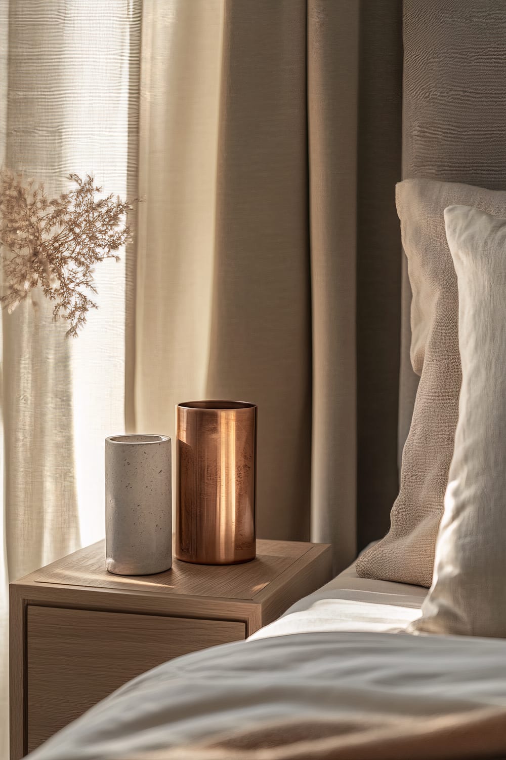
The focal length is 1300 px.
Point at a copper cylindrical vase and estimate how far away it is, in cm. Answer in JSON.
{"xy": [216, 482], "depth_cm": 194.3}
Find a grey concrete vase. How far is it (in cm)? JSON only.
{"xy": [137, 504], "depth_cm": 192.3}
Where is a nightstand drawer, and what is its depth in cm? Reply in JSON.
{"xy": [101, 656], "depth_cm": 185.3}
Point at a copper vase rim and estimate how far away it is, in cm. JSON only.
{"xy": [218, 406], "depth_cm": 207.6}
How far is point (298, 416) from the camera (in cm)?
224.0
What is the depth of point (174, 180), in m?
2.29
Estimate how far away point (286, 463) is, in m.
2.23
